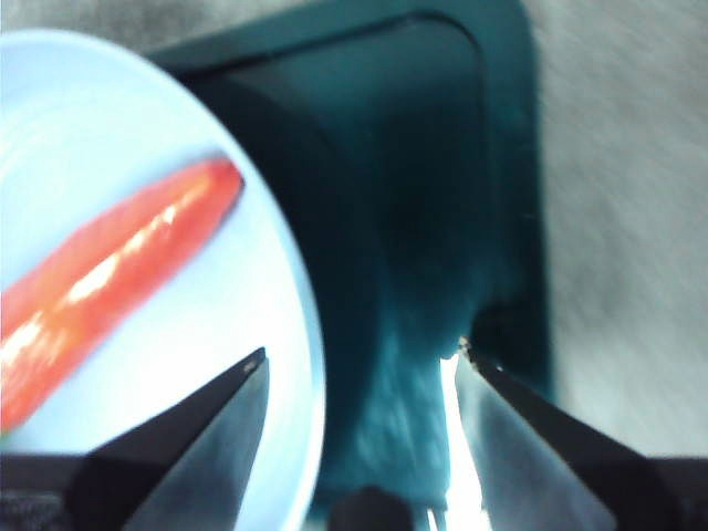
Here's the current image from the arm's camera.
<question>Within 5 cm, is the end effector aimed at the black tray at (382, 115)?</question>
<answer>nope</answer>
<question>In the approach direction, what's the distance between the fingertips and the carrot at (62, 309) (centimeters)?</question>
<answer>4.3 cm</answer>
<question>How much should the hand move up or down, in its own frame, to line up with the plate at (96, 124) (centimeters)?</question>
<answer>up: 5.5 cm</answer>
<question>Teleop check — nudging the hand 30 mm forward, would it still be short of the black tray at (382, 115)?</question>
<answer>yep</answer>
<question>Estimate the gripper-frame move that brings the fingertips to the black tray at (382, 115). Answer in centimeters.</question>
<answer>right: 0.5 cm, up: 6.0 cm, forward: 4.7 cm</answer>
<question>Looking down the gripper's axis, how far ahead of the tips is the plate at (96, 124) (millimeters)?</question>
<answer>69 mm</answer>
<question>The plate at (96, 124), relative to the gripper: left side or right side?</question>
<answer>left</answer>
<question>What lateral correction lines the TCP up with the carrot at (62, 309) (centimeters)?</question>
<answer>left: 9.9 cm</answer>
